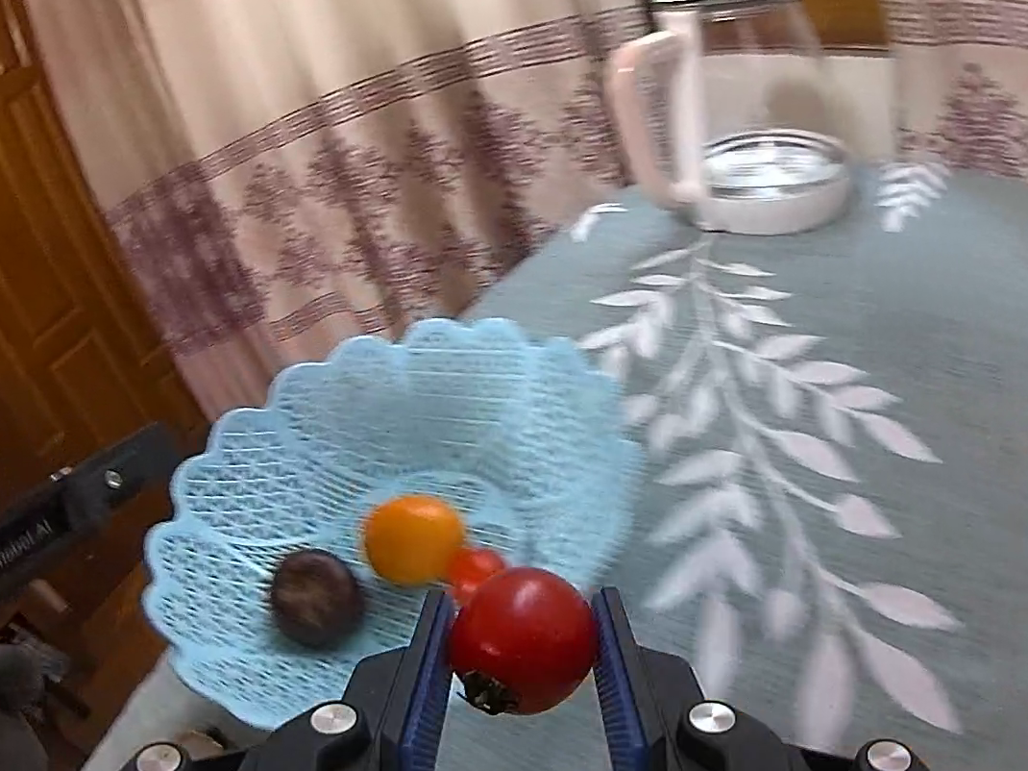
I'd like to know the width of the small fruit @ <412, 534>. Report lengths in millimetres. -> 41 millimetres
